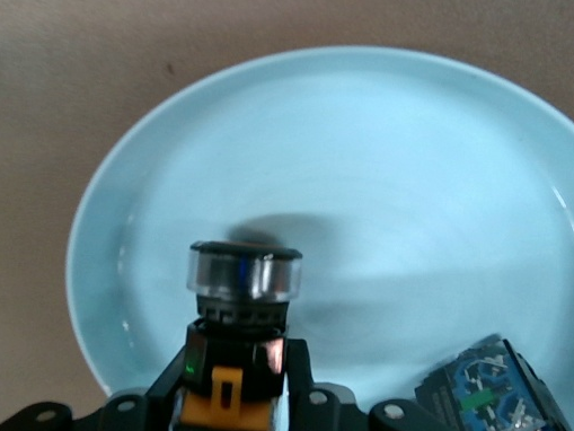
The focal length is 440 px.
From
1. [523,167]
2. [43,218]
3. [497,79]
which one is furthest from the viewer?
[43,218]

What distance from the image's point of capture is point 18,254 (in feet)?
0.57

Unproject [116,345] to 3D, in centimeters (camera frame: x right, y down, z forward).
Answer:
(-6.7, 5.1, 17.0)

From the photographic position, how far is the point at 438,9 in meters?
0.13

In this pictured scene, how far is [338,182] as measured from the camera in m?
0.15

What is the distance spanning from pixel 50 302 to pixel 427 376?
161 mm

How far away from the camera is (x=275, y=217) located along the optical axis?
16.1 centimetres

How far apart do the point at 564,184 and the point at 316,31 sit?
93 millimetres

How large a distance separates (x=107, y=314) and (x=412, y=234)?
0.387ft

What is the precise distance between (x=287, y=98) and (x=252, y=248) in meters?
0.05

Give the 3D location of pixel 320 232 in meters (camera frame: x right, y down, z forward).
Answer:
(0.012, 0.006, 0.160)

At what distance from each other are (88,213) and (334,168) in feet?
0.28

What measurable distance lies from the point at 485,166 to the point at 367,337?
0.258 feet

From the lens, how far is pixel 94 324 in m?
0.16

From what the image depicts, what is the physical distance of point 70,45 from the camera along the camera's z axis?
13.8 cm

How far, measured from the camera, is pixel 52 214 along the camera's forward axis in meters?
0.17

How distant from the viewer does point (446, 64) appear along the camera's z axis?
0.12m

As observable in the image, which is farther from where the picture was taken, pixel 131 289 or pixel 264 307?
pixel 131 289

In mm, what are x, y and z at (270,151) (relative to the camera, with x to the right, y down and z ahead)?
(-6, -22, 150)

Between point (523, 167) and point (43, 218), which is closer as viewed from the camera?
point (523, 167)

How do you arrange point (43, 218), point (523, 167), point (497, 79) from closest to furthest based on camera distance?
point (497, 79), point (523, 167), point (43, 218)

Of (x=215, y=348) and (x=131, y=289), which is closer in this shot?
(x=215, y=348)

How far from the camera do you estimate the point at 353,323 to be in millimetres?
174
